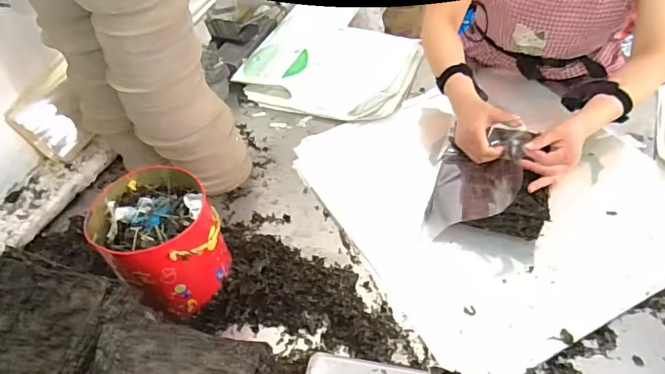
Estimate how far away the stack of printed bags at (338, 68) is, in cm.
117.6
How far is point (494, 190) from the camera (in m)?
0.770
